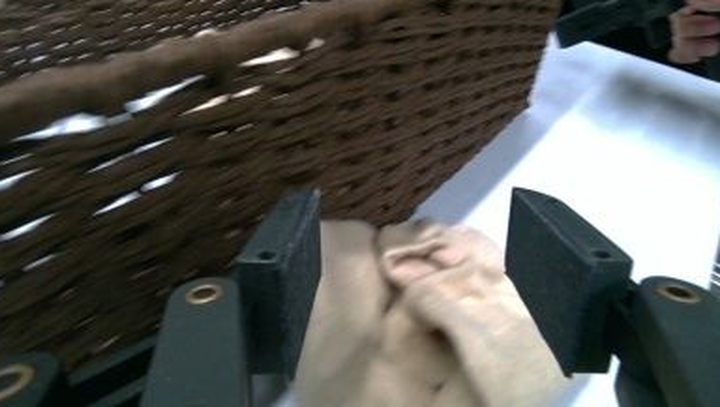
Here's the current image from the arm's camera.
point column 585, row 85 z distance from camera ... 0.371 metres
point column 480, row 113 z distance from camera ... 0.248 metres
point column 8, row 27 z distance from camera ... 0.255 metres
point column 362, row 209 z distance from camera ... 0.187 metres
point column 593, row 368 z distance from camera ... 0.075 metres
